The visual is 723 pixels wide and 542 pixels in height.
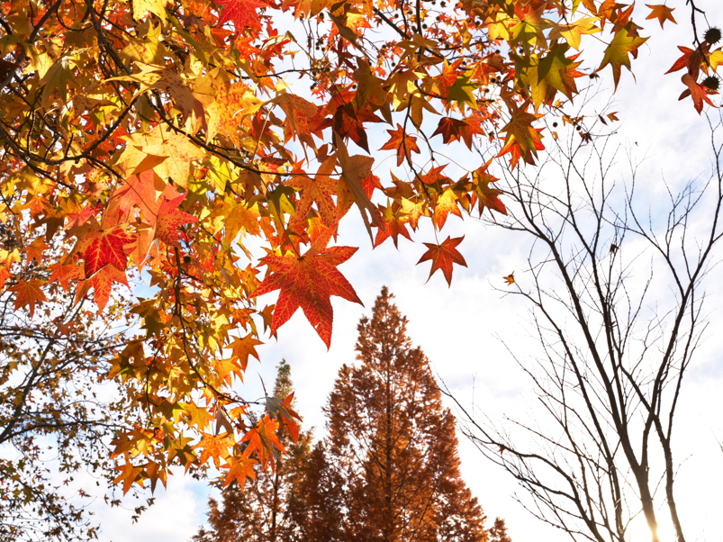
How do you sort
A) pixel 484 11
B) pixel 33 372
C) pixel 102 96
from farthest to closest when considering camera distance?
pixel 33 372, pixel 484 11, pixel 102 96

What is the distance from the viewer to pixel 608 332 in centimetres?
345

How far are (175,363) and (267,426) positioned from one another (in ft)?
2.23

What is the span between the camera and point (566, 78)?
1399mm

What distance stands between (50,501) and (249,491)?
1122cm

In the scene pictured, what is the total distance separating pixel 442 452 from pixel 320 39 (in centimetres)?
1327

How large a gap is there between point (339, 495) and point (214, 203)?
12969 mm

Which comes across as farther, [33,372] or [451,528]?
[451,528]

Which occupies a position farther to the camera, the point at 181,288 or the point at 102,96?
the point at 181,288

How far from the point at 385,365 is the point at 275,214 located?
15166 mm

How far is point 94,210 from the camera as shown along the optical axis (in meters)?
1.85

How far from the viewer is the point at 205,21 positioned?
2486 millimetres

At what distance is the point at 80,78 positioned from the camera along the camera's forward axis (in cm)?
267

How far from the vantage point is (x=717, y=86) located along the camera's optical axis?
96.4 inches

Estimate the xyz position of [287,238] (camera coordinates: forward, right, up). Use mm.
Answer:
(1396, -194, 87)

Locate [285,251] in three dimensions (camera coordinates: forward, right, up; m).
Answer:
(1.55, -0.22, 0.06)

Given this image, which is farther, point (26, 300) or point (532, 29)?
point (26, 300)

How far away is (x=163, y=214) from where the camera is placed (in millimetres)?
1440

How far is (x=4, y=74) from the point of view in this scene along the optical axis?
94.4 inches

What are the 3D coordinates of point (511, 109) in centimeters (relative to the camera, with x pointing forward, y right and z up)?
(167, 48, 51)

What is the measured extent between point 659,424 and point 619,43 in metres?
2.54

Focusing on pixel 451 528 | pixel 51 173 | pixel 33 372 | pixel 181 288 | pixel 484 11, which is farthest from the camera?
pixel 451 528

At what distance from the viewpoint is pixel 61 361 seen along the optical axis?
7972 mm
